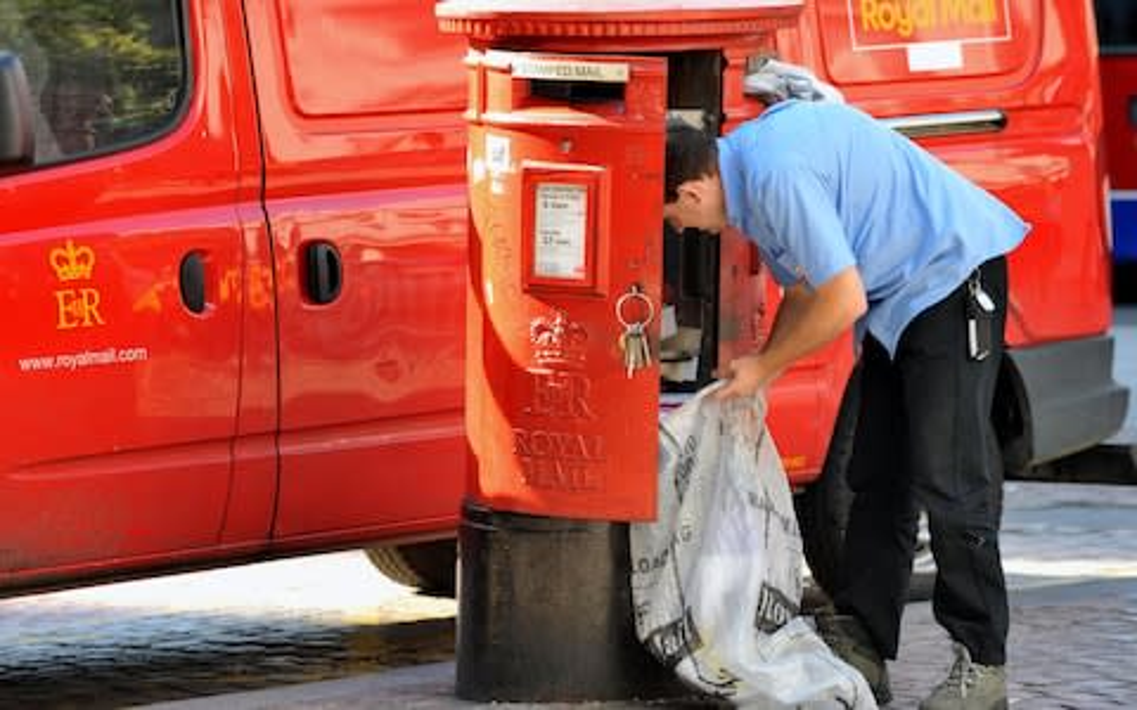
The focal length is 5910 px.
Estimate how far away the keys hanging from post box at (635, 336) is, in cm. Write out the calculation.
Opposite edges: (631, 286), (642, 369)
Real size: about 17.5 cm
Apparent size = sqrt((642 - 631)^2 + (369 - 286)^2) = 84 px
Distance from the camera = focal length * real size / apparent size = 5910 * 17.5 / 84 = 1231.2 cm
